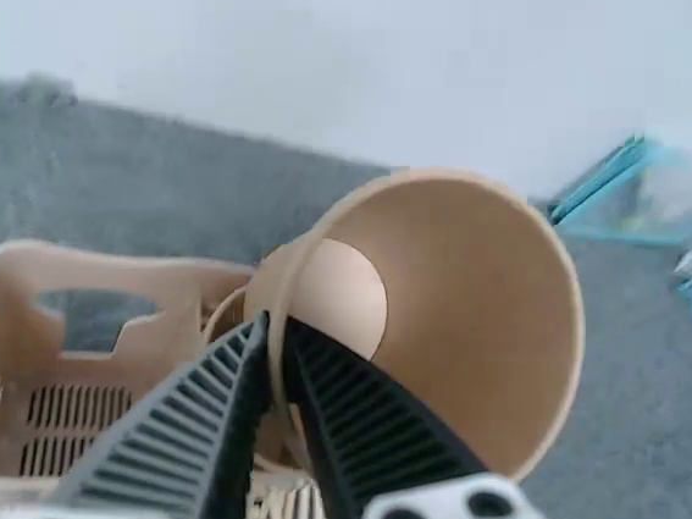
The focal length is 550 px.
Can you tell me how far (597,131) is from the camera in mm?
558

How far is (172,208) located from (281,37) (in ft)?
0.50

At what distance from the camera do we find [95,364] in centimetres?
33.2

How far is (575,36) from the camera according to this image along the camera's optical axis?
449 mm

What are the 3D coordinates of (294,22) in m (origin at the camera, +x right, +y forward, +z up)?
(-0.037, 0.401, 0.171)

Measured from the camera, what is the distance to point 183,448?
0.09 metres

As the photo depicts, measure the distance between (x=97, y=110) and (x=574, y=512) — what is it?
20.26 inches

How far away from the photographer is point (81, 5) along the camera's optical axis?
36.6 cm

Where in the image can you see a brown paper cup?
[466,314]

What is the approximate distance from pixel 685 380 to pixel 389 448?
0.69 meters

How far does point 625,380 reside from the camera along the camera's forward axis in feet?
1.96

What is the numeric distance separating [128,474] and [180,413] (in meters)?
0.01

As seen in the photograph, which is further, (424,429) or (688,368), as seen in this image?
(688,368)

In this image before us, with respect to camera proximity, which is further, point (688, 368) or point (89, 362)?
point (688, 368)

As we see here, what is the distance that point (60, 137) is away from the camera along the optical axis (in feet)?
1.31

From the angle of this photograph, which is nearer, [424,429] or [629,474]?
[424,429]

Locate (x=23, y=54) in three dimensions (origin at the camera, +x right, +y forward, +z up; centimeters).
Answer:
(-23.1, 39.1, 14.7)

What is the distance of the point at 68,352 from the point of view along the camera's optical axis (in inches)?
13.05
